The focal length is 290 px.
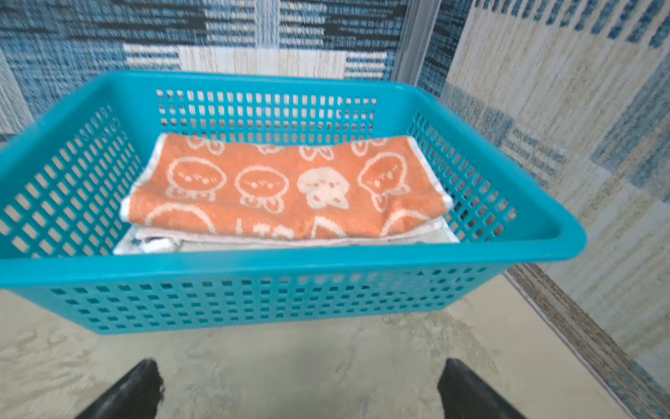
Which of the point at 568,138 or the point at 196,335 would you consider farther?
the point at 568,138

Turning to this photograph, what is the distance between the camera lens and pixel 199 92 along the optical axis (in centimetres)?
30.5

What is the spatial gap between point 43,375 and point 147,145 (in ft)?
0.731

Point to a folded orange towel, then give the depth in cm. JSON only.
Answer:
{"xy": [285, 184], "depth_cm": 27.5}

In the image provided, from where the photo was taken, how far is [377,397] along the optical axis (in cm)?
19.8

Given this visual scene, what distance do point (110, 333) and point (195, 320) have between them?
0.200ft

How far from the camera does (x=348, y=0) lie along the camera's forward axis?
43.2cm

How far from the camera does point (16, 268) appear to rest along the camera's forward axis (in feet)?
0.343

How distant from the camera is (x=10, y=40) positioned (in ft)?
1.046

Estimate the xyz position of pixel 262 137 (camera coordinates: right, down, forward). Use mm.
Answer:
(-89, -81, 343)

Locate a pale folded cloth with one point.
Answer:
[295,244]

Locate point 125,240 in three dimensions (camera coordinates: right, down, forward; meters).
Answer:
(-0.162, 0.023, 0.206)

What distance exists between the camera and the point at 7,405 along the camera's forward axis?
14.9 cm

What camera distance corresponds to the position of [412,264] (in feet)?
0.486

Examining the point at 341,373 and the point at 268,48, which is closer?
the point at 341,373

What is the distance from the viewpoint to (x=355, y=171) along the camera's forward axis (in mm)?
303

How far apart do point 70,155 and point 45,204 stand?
0.152ft

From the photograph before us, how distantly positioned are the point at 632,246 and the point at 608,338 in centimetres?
7.5

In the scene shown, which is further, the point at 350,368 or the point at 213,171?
the point at 213,171
